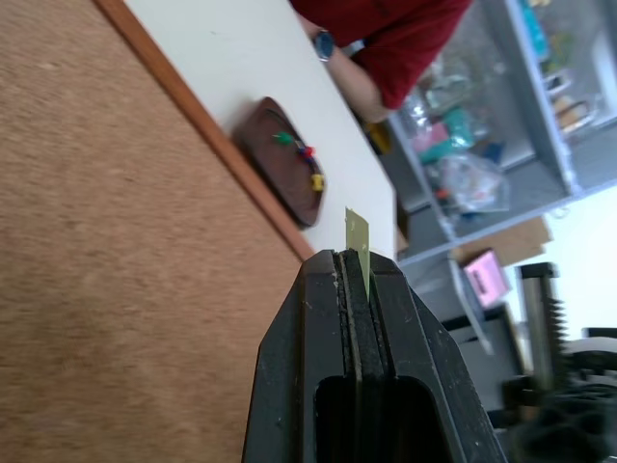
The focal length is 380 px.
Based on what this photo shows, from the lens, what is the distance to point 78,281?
4.51 inches

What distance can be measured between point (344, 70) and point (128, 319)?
28.59 inches

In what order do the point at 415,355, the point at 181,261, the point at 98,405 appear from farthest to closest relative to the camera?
the point at 181,261, the point at 98,405, the point at 415,355

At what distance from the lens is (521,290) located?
15.5 centimetres

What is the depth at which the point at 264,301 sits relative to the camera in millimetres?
196

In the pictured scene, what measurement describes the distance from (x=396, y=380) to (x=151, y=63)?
192mm

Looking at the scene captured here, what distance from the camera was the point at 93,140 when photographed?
0.139 metres

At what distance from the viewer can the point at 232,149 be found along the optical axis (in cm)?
22.3

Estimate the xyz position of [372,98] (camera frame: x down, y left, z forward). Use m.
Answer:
(-0.286, -0.133, 0.795)

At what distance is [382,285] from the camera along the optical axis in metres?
0.073

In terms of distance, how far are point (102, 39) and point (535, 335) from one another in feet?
0.724

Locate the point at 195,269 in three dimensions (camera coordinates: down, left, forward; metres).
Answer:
(0.015, 0.049, 0.162)

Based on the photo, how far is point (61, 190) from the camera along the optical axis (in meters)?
0.121

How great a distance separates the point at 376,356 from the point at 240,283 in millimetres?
132

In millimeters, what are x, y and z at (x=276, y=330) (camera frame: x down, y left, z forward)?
(17, 6, 68)

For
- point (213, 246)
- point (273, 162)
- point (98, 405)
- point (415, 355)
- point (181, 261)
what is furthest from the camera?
point (273, 162)

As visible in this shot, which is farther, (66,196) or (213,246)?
(213,246)

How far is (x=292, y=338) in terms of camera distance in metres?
0.066

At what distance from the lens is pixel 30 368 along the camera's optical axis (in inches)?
3.75

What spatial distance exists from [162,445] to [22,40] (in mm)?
145

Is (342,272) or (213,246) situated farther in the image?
(213,246)

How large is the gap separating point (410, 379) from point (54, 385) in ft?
0.310

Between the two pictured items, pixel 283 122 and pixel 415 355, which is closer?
pixel 415 355
